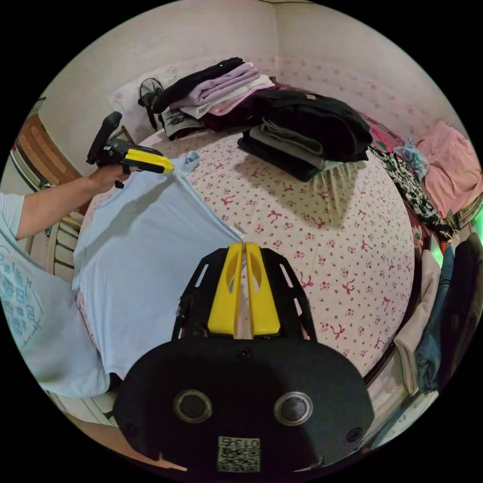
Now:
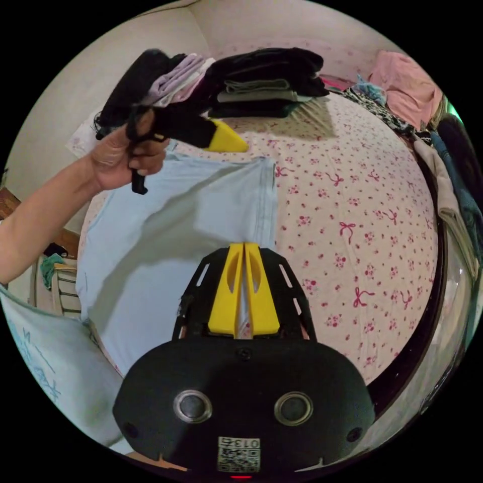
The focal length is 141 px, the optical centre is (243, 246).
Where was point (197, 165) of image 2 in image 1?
[201, 208]
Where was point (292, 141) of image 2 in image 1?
[293, 221]
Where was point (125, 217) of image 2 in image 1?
[130, 223]
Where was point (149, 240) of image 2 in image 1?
[143, 261]
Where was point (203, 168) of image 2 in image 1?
[204, 215]
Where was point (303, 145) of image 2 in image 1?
[300, 230]
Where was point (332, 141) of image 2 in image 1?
[332, 234]
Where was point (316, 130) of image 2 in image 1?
[325, 212]
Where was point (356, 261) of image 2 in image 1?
hidden
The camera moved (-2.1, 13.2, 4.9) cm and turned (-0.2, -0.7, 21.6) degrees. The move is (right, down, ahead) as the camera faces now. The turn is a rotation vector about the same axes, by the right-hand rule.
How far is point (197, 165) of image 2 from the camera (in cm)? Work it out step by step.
Match in image 1: (201, 208)
Lens distortion: too large to triangulate
Depth by eye ≈ 28.0 cm
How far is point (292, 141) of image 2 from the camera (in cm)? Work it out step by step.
Match in image 1: (293, 221)
Lens distortion: too large to triangulate
Depth by eye ≈ 24.4 cm
